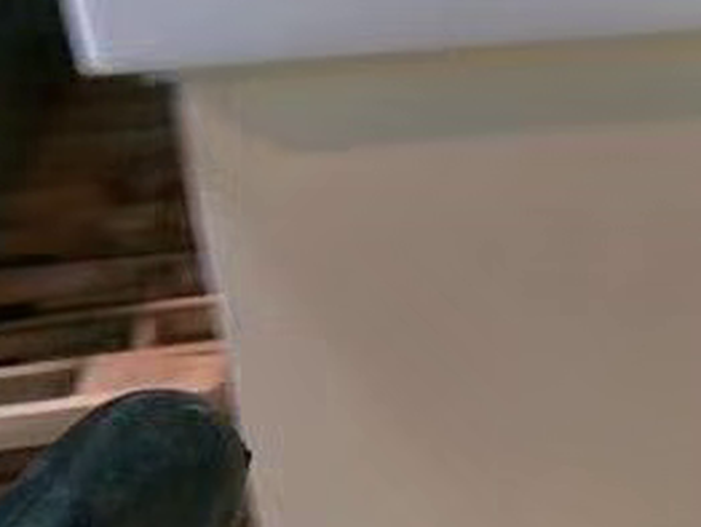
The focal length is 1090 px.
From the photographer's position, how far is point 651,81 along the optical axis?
0.302 metres

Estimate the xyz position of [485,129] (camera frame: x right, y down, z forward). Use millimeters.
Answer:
(39, -37, 307)

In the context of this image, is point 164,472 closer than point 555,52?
Yes

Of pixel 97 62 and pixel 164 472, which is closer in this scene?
pixel 164 472

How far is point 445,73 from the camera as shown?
11.66 inches

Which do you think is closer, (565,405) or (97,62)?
(97,62)

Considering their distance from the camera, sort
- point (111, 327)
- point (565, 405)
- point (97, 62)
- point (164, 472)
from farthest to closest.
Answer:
point (111, 327) → point (565, 405) → point (97, 62) → point (164, 472)

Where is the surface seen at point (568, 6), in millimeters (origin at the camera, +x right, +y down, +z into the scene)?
(58, -67, 285)

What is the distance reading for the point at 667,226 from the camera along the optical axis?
12.82 inches

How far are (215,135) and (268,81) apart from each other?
0.070ft

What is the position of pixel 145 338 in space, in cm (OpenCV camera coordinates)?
(-8.0, 3.1, 44.1)

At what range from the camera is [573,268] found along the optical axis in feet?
1.084

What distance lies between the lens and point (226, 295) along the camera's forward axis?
328 millimetres

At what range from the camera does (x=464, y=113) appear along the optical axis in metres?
0.303

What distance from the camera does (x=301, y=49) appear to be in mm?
285

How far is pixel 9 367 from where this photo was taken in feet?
1.397

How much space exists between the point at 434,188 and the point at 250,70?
6.2 centimetres

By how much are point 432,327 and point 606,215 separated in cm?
6.4

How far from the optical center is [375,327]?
33.7 cm

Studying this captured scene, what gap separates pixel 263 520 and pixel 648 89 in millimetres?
191

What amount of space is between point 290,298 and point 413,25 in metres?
0.092

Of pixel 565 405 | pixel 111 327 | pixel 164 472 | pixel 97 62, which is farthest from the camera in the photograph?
pixel 111 327

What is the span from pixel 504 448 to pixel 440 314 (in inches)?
2.34
